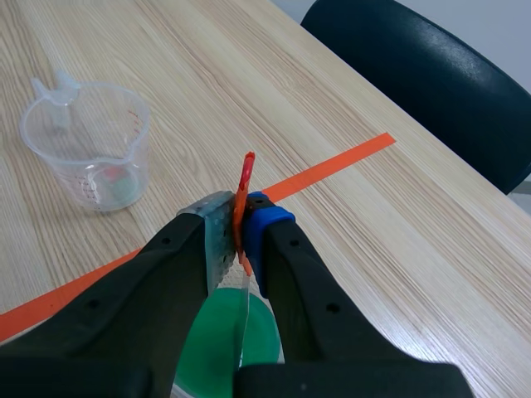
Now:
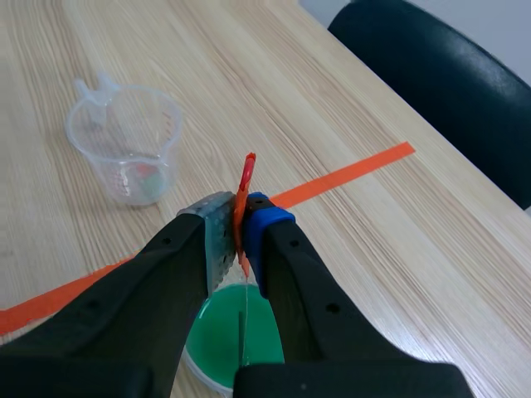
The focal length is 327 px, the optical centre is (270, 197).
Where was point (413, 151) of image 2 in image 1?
[393, 141]
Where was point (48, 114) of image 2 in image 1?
[6, 119]
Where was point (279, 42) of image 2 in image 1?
[251, 39]
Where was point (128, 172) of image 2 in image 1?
[95, 177]
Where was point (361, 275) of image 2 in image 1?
[348, 270]
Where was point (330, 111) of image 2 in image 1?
[307, 105]
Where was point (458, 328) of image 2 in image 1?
[450, 318]
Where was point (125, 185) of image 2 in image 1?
[93, 190]
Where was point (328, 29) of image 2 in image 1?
[302, 25]
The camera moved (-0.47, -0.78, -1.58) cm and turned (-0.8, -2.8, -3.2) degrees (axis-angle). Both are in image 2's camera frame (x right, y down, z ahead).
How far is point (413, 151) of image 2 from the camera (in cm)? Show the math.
Match in image 1: (393, 141)
Lens distortion: small
Without the rotation = (393, 141) rotated by (0.8, 2.8, 3.2) degrees = (415, 143)
Parallax in y = 143 - 151 = -8 px, too small to triangulate
Depth: about 43.2 cm
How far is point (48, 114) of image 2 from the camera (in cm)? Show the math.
Match in image 1: (6, 119)
Lens distortion: too large to triangulate
Depth: about 37.9 cm
